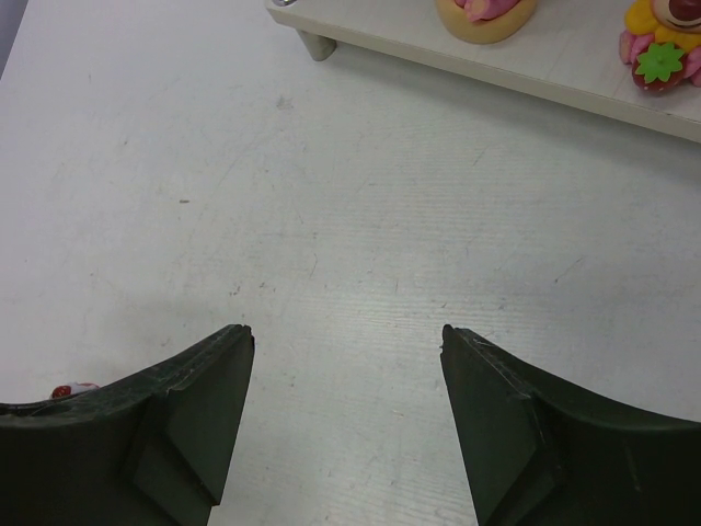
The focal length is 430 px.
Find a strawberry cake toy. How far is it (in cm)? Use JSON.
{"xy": [473, 21], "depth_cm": 23.5}
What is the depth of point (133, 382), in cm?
8.9
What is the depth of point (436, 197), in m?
0.31
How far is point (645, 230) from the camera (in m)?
0.25
